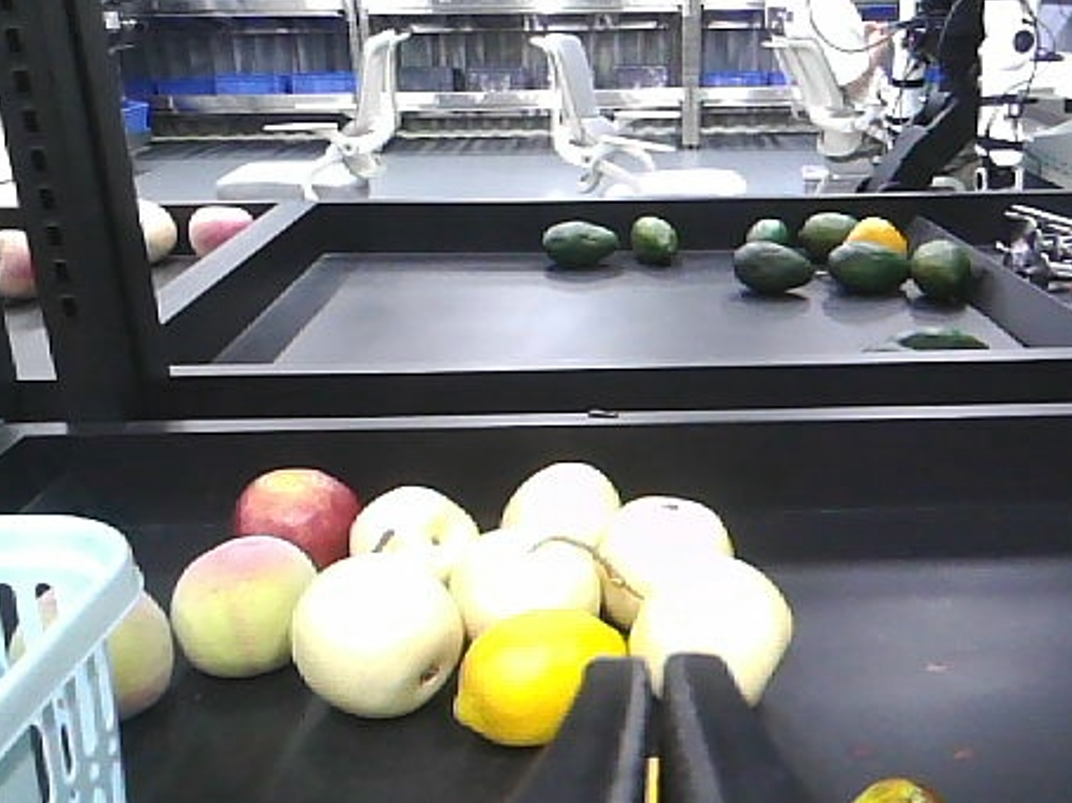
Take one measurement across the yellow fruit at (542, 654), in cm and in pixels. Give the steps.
True size ~ 7.7 cm
Endpoints: (477, 731), (580, 610)
Size in pixels = sqrt((580 - 477)**2 + (731 - 610)**2) = 159 px
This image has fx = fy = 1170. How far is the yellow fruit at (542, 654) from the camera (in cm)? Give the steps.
Distance = focal length * true size / size in pixels = 1170 * 7.7 / 159 = 56.7 cm
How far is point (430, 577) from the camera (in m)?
0.618
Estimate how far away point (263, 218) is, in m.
1.464
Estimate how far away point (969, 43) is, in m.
2.359
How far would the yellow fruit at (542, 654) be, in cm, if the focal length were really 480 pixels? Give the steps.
Distance = focal length * true size / size in pixels = 480 * 7.7 / 159 = 23.2 cm
